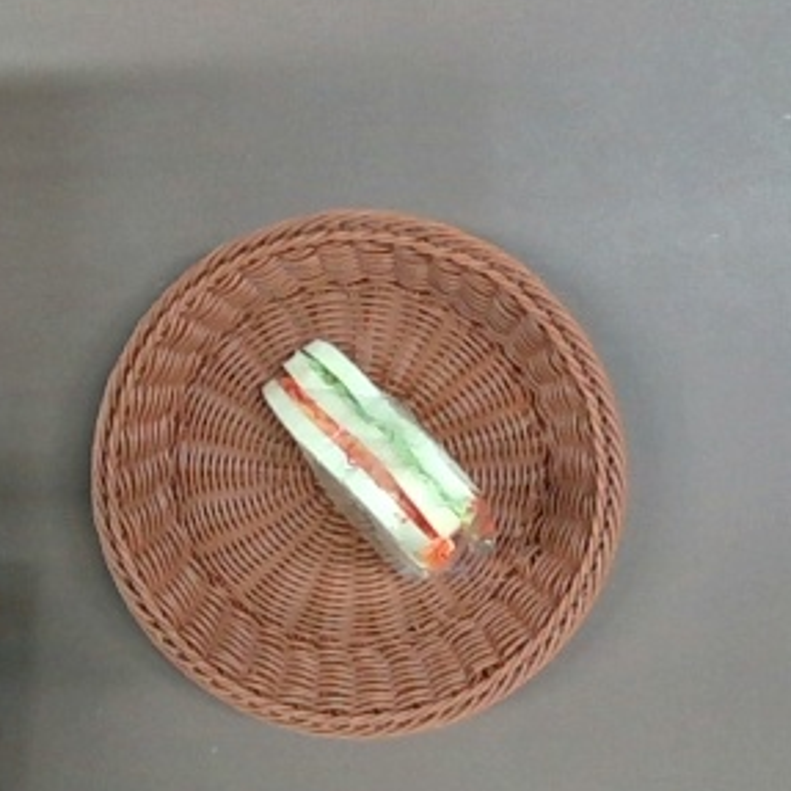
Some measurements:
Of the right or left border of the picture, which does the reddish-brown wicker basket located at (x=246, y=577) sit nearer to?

left

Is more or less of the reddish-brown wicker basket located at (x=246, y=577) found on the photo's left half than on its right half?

more

